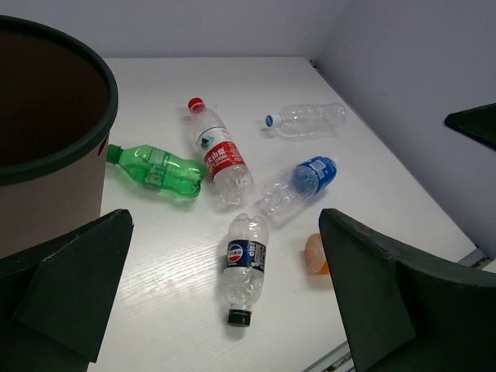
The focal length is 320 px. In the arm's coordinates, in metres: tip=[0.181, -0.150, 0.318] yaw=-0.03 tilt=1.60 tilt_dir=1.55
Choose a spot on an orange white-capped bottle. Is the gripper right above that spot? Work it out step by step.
Orange white-capped bottle: pixel (313, 253)
Spot straight below the gripper: (154, 359)
Gap right in the picture ≈ 0.223 m
Gap up in the picture ≈ 0.162 m
Picture right, in the arm's axes = (cos(yaw), sin(yaw)) = (cos(-0.03), sin(-0.03)) = (1.000, -0.030)
Picture up, in the arm's axes = (-sin(yaw), cos(yaw)) = (0.030, 1.000)
Move = gap right × picture right + gap up × picture up = 0.223 × (1.000, -0.030) + 0.162 × (0.030, 1.000) = (0.228, 0.155) m
New position = tip + move = (0.181, -0.150) + (0.228, 0.155) = (0.409, 0.005) m
Distance to move = √(0.228² + 0.155²) = 0.276 m
Lined up (within 0.02 m)? 0.276 ≥ 0.02, so no
